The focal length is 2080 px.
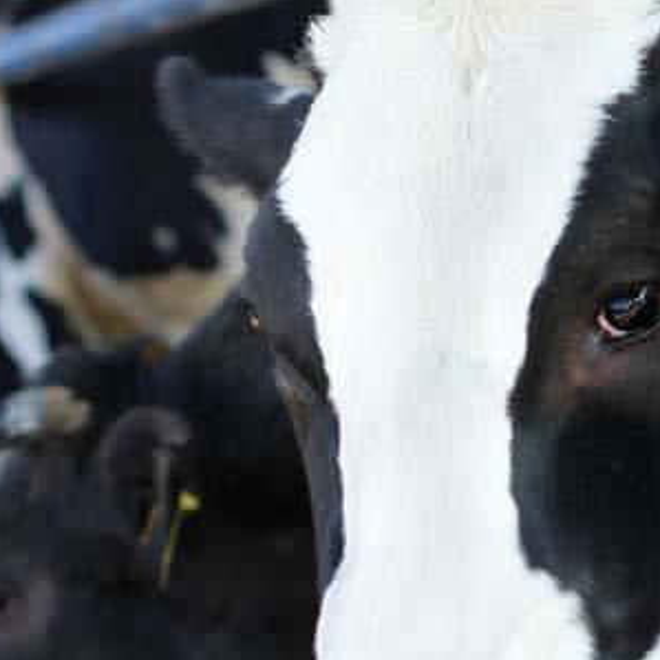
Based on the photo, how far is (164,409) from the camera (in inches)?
121

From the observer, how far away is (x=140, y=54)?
5.29m

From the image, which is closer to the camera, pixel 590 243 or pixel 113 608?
pixel 590 243

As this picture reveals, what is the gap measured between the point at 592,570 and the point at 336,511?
253 mm

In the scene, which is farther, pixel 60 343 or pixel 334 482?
pixel 60 343

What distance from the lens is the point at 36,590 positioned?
314cm

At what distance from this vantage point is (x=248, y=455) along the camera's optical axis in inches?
123

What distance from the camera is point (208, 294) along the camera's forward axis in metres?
5.35

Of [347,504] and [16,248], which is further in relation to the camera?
[16,248]

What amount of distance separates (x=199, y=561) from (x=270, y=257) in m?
1.14

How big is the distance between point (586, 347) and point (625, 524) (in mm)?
160

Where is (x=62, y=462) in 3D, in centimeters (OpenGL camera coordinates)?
(-41, -21, -321)

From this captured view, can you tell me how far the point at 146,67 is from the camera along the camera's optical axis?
526cm

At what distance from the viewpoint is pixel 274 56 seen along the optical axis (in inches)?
194

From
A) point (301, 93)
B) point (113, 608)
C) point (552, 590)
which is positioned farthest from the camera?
point (113, 608)

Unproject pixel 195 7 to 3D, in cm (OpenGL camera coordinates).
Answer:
(-24, 57, -370)

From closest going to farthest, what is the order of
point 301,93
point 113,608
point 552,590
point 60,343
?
1. point 552,590
2. point 301,93
3. point 113,608
4. point 60,343

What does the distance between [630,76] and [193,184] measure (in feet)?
10.9

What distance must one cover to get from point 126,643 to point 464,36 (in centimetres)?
139

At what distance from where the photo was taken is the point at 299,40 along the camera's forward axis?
193 inches

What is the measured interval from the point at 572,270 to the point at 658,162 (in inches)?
5.5

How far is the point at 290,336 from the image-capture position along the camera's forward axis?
6.60 ft

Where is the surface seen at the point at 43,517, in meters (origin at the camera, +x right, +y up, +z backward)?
(-0.44, -0.29, -3.19)
